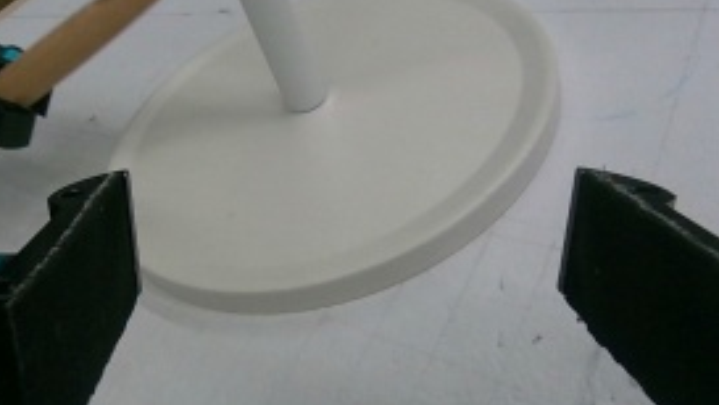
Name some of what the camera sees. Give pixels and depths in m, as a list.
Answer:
- handle (80, 32): 0.217 m

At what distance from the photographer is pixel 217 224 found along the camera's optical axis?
215 millimetres

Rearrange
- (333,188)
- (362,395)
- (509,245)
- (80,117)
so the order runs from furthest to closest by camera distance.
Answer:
(80,117) → (333,188) → (509,245) → (362,395)

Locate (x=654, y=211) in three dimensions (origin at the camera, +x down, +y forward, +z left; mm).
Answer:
(1, 86, -41)

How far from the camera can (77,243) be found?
0.076m

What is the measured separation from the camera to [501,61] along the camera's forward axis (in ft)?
0.771

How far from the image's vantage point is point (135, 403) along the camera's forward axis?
0.184 m

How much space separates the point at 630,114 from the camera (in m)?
0.214

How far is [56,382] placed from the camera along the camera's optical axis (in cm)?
6.9

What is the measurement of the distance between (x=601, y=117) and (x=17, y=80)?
0.235 metres

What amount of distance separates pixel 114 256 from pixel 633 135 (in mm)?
179

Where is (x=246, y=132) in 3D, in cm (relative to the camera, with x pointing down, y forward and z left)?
(-3.1, 25.0, 5.1)

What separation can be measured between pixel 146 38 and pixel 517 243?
1.041 feet

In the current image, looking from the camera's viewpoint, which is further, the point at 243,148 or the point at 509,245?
the point at 243,148

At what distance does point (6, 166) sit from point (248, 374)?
0.794 feet

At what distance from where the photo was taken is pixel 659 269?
84 mm

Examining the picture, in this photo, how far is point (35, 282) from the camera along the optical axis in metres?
0.065

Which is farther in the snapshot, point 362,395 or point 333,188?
point 333,188
